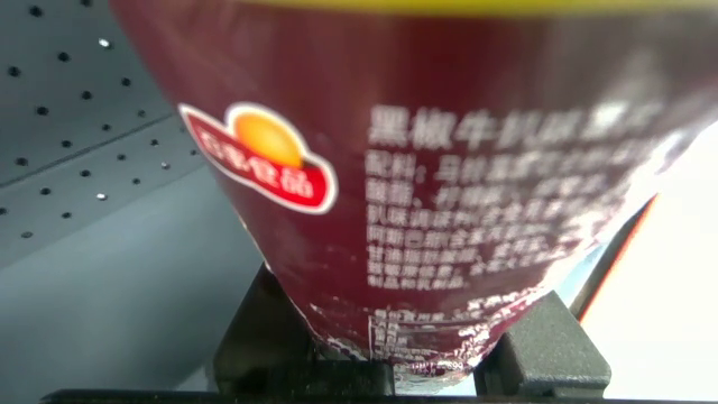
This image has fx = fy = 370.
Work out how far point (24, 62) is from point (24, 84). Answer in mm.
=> 12
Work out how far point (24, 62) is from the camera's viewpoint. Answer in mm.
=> 199
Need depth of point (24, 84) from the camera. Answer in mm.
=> 204
